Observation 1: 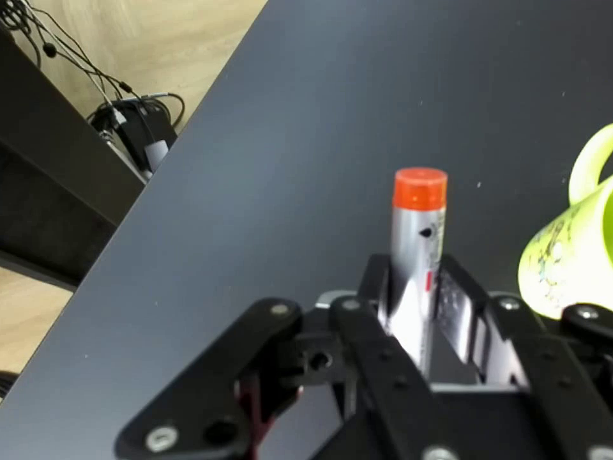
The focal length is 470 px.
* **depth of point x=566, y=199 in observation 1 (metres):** 0.315
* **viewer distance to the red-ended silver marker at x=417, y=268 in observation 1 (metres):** 0.151
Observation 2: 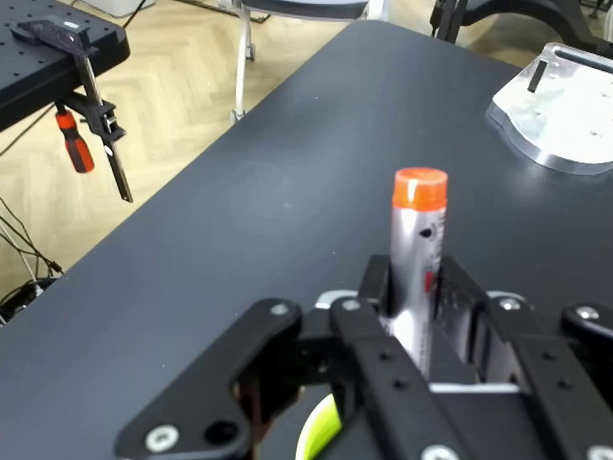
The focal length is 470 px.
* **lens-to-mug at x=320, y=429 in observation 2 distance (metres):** 0.246
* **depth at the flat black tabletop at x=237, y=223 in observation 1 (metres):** 0.321
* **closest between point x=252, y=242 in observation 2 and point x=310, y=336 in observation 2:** point x=310, y=336 in observation 2
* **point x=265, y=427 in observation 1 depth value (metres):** 0.098
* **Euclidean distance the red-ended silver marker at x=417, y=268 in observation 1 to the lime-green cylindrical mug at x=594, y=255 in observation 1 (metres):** 0.101
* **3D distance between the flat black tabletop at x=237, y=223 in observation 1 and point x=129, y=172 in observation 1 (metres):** 0.472
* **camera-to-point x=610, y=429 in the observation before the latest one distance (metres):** 0.072
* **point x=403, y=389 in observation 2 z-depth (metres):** 0.086
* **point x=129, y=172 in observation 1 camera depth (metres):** 0.729
